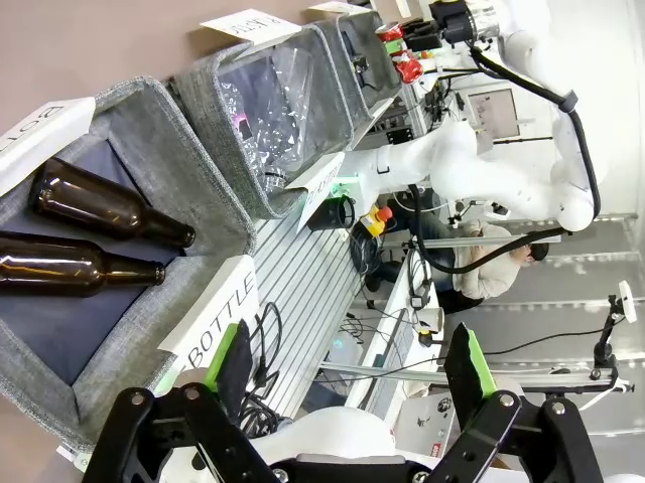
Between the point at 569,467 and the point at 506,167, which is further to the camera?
the point at 506,167

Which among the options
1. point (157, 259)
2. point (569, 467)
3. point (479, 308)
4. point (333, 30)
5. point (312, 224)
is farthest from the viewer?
point (479, 308)

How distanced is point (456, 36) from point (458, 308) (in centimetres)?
242.0

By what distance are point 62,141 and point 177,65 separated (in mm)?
218

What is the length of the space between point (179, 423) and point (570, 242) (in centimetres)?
393.7

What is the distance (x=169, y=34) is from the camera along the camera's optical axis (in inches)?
14.71

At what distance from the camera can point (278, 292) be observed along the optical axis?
2.661ft

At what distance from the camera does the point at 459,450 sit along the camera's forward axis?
0.08 meters

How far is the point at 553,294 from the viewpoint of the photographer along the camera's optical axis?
9.442 feet

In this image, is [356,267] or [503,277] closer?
[356,267]

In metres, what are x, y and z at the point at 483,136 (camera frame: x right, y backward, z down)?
(1.234, -2.644, -0.993)

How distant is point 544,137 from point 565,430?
128.01 inches

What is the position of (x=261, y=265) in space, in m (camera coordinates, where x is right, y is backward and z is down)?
(-0.146, -0.766, 0.012)

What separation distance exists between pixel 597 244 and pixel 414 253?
2909 mm

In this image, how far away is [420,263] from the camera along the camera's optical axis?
133.5 cm

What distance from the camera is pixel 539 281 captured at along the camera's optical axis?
9.956ft

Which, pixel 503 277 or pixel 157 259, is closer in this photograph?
pixel 157 259

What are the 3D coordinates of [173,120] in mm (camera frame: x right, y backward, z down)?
(-153, -318, -137)

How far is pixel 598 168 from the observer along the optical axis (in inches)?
22.15

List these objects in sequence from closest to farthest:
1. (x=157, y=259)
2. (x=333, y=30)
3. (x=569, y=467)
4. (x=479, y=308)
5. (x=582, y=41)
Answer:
(x=569, y=467), (x=157, y=259), (x=333, y=30), (x=582, y=41), (x=479, y=308)

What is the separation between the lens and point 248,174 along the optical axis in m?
0.40

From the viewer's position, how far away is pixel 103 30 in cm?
29.1

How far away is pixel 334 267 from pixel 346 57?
22.79 inches
